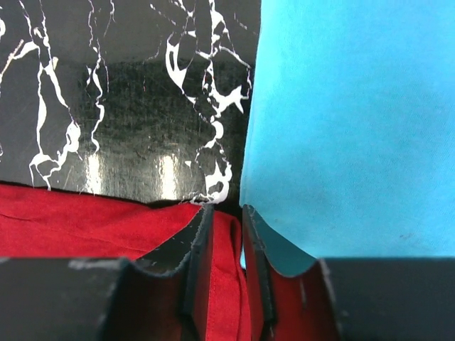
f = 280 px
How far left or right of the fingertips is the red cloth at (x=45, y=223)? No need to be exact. Probably 14 centimetres left.
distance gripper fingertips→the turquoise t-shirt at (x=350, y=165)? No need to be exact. It measures 7 centimetres.
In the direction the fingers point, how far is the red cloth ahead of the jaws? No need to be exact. 2 centimetres or so.
